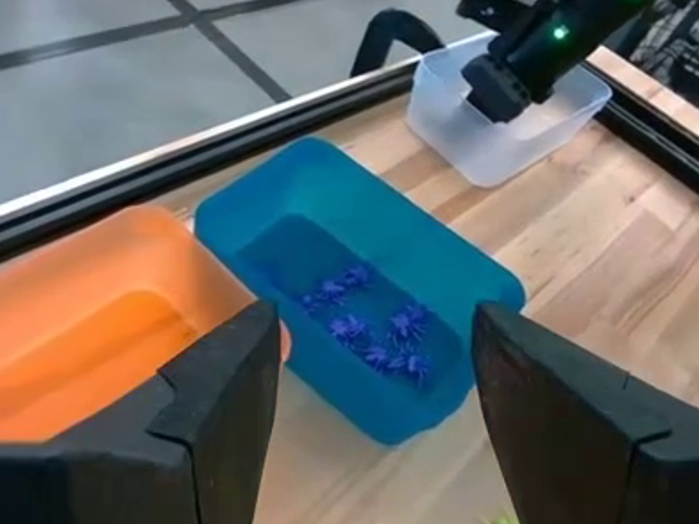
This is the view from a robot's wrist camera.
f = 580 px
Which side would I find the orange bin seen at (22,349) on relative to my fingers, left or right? Left for the orange bin seen at (22,349).
